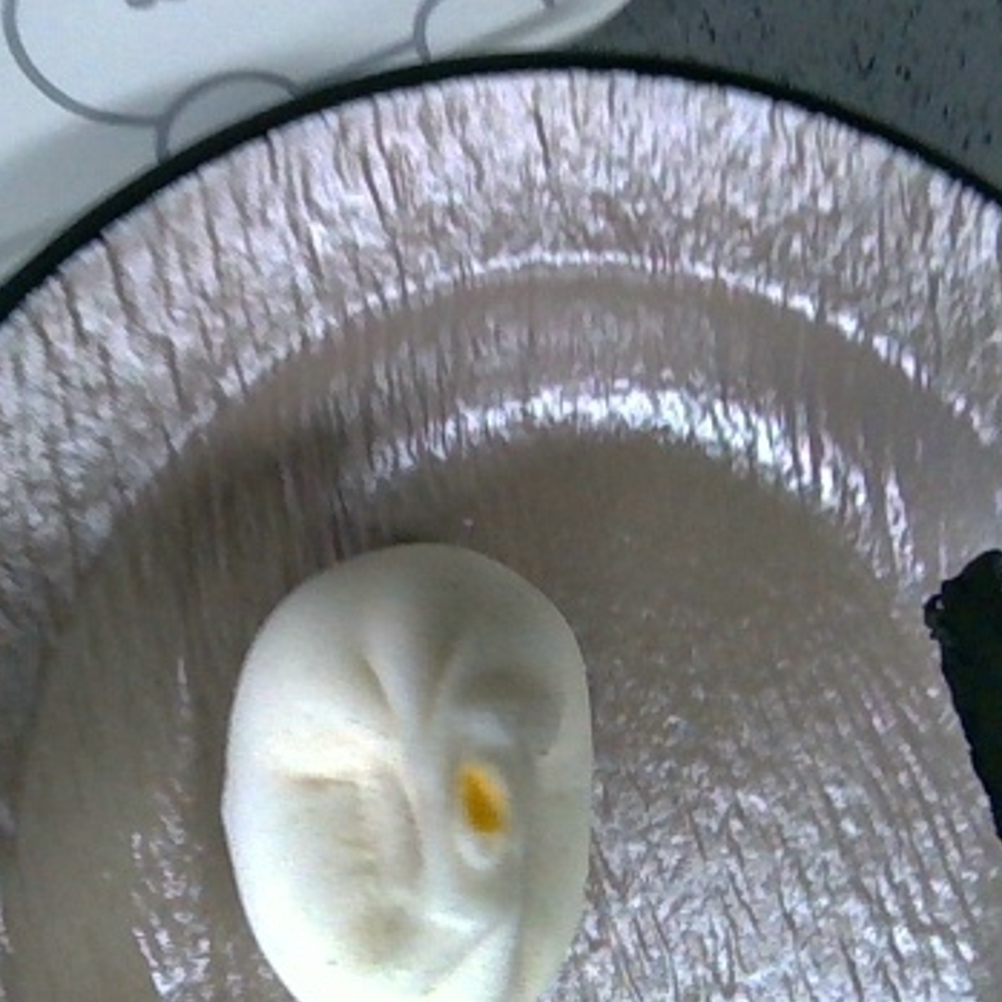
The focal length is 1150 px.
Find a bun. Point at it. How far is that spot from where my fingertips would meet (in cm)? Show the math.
Where the fingertips would meet: pixel (447, 623), depth ≈ 10.2 cm
Bun: pixel (409, 788), depth ≈ 13.2 cm
Ahead = object depth - fingertip depth = 13.2 - 10.2 = 3.0 cm
Right of the fingertips ≈ -0.2 cm
Down from the fingertips ≈ 2.6 cm
Distance = √(ahead² + right² + down²) = √(3.0² + (-0.2)² + 2.6²) = 4.0 cm
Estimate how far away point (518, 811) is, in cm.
13.4
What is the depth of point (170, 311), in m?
0.15
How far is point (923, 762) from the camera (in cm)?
17.2
